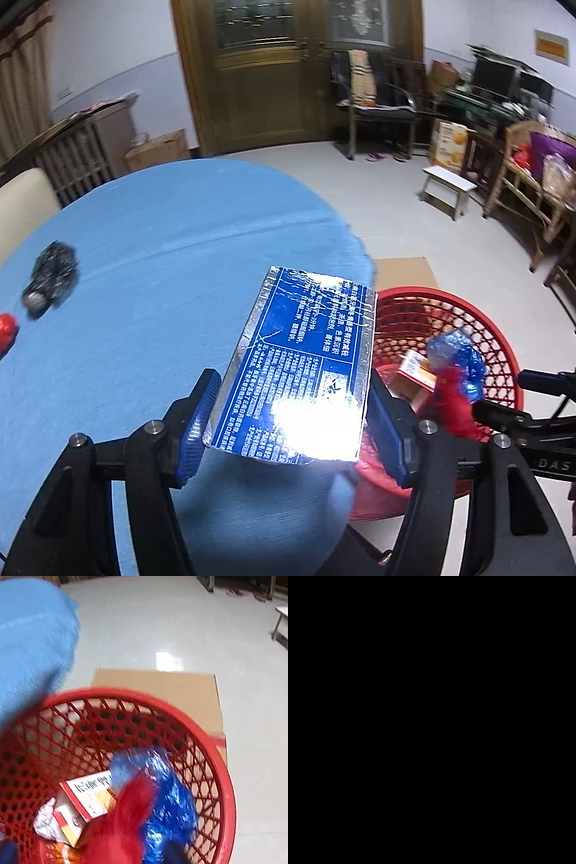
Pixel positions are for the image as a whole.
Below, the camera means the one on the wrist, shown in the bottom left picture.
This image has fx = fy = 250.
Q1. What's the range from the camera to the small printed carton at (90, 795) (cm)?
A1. roughly 22.0 cm

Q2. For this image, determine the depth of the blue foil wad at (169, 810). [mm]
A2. roughly 197 mm

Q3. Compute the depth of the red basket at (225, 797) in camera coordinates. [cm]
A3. roughly 17.4 cm

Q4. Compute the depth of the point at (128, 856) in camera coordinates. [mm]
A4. roughly 172 mm

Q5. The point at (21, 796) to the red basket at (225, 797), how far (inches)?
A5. roughly 8.5 in

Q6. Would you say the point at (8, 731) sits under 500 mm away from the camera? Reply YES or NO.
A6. YES

